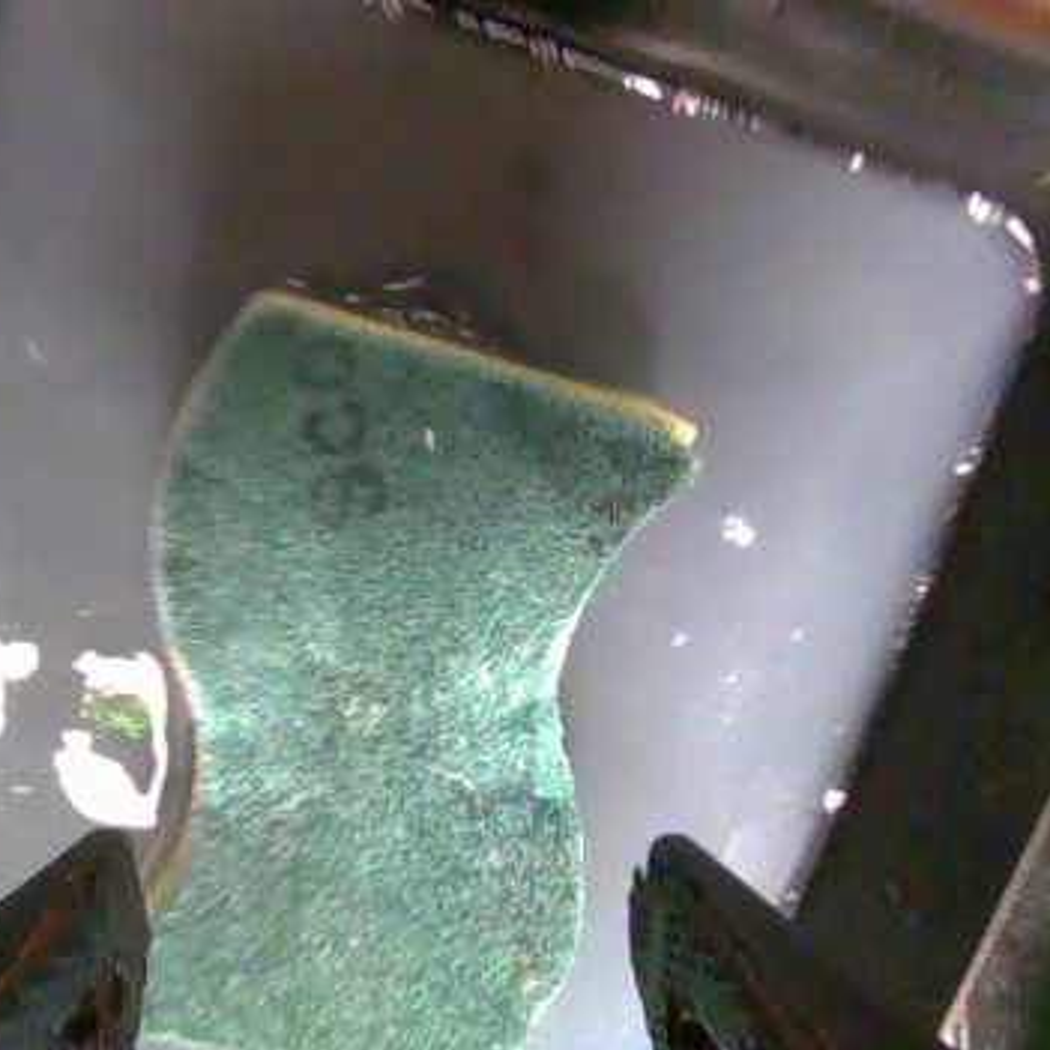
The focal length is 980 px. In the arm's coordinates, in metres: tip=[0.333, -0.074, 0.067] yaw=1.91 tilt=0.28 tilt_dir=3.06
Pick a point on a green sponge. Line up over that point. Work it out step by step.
Green sponge: at (414, 489)
Where the gripper would land: (348, 690)
Offset right in the image ≈ 0.010 m
Offset up in the image ≈ 0.031 m
Image right, in the arm's axes = (cos(yaw), sin(yaw)) = (cos(1.91), sin(1.91)) = (-0.333, 0.943)
Image up, in the arm's axes = (-sin(yaw), cos(yaw)) = (-0.943, -0.333)
Move = offset right · image right + offset up · image up = 0.010 · (-0.333, 0.943) + 0.031 · (-0.943, -0.333) = (-0.033, -0.001) m
Goal = tip + move = (0.333, -0.074) + (-0.033, -0.001) = (0.300, -0.075) m
Distance to move = √((-0.033)² + (-0.001)²) = 0.033 m
Lined up before the move (within 0.02 m)? 0.033 ≥ 0.02, so no
